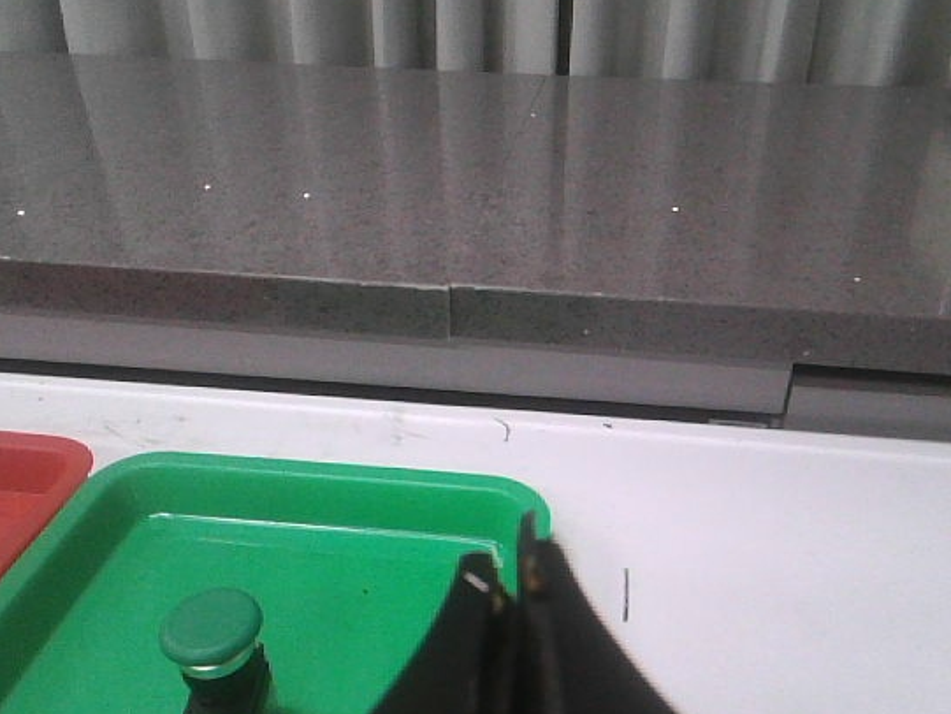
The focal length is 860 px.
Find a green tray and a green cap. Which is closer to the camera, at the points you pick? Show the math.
Green tray: at (64, 699), depth ≈ 38.4 cm
Green cap: at (208, 635), depth ≈ 32.0 cm
Comparison: 32.0 < 38.4
Answer: green cap
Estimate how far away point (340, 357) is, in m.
0.603
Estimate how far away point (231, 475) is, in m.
0.485
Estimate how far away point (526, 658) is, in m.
0.092
